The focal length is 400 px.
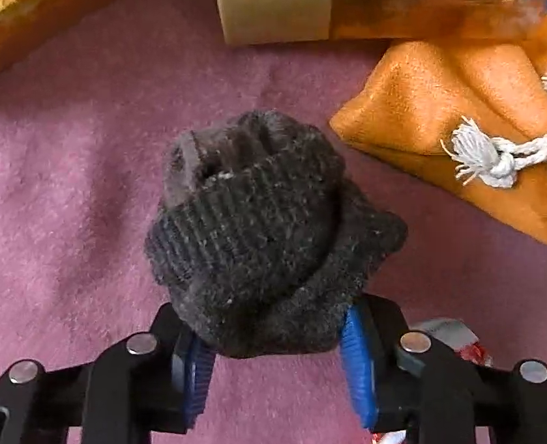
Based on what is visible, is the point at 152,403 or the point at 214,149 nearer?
the point at 152,403

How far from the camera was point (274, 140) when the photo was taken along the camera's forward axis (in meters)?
0.098

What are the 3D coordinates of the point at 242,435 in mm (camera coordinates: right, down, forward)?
(-13, 90, 151)

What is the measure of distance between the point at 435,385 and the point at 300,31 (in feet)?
0.355

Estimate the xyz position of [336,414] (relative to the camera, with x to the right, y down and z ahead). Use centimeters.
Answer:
(2.7, 8.5, 16.0)

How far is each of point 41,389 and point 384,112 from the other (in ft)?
0.420

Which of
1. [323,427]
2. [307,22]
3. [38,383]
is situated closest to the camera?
[38,383]

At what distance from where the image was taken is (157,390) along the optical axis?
0.073 m

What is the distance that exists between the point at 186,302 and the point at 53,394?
3.6 cm

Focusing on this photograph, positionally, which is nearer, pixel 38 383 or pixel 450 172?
pixel 38 383

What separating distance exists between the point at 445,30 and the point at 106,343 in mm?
166

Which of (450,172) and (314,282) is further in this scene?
(450,172)

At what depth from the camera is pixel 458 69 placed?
128mm

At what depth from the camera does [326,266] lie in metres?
0.090

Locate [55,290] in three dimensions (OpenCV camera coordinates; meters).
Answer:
(-0.076, 0.026, 0.125)

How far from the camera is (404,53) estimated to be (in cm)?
12.6

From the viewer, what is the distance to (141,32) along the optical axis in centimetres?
12.1

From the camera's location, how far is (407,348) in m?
0.078

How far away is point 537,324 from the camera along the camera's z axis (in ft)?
0.631

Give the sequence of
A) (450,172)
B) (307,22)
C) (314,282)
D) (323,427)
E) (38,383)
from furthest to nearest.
(323,427) → (450,172) → (307,22) → (314,282) → (38,383)

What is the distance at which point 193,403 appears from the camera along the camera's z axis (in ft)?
0.243

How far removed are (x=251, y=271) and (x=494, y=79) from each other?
11.2 centimetres

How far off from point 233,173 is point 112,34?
7.6 centimetres
